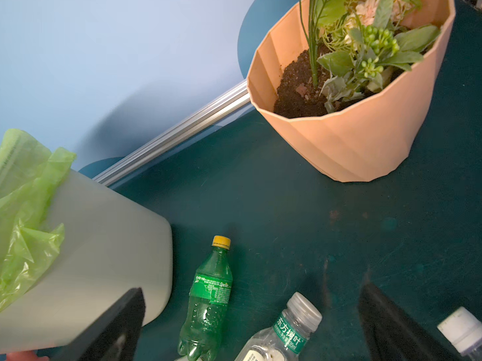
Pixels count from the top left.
Find the gripper-frame vertical offset from the pointing axis to the white cap at [466, 332]. [millimetres]
down by 112 mm
Relative to the TCP, is the yellow cap at [220, 241] off to the right?
no
In a straight line, how far is the green Sprite bottle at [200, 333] from the fingertips? [millimetres]
~278 mm
The white cap at [466, 332]: how far in front of the fingers, along the direction the hand points? [millimetres]
~46 mm
